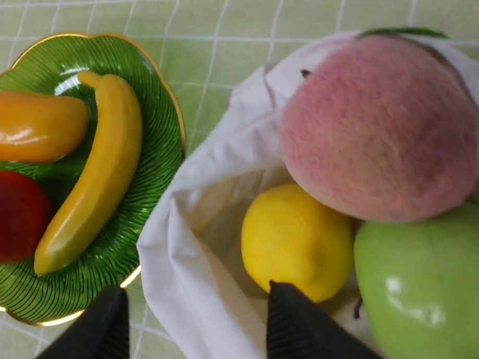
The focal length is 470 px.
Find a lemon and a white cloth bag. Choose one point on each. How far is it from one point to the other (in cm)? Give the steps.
Lemon: pixel (297, 241), depth ≈ 24.0 cm
White cloth bag: pixel (206, 301), depth ≈ 25.1 cm
Offset across the image ≈ 5.6 cm
Depth offset = 25.1 − 24.0 = 1.1 cm
Straight-line distance = √(offset across the image² + depth offset²) = √(5.6² + 1.1²) = 5.7 cm
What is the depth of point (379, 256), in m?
0.222
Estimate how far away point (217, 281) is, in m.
0.257
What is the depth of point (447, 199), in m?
0.188
